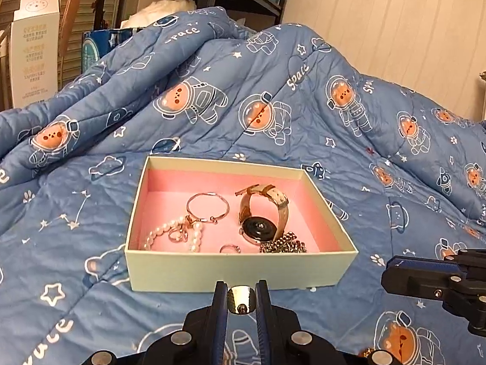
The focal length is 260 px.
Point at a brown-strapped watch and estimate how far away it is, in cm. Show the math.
Location: (256, 228)
Endpoints: (259, 184), (267, 241)
Span in the image = sqrt((267 - 259)^2 + (241 - 184)^2) = 58 px
True span ≈ 6.2 cm
Depth = focal length * true span / span in the image = 260 * 6.2 / 58 = 27.8 cm
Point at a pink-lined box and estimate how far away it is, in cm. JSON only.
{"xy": [169, 267], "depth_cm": 18.9}
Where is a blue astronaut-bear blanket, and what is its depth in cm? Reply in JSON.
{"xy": [45, 263], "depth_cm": 18.5}
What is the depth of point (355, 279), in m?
0.26
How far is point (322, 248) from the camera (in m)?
0.28
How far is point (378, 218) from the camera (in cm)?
36.6
